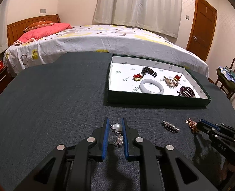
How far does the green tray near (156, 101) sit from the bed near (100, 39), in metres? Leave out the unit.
0.491

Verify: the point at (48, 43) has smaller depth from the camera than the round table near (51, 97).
no

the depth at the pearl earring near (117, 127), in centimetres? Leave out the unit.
16.5

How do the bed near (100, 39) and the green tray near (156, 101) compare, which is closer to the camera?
green tray

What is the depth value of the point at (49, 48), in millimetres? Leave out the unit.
512

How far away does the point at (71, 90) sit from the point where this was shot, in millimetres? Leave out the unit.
229

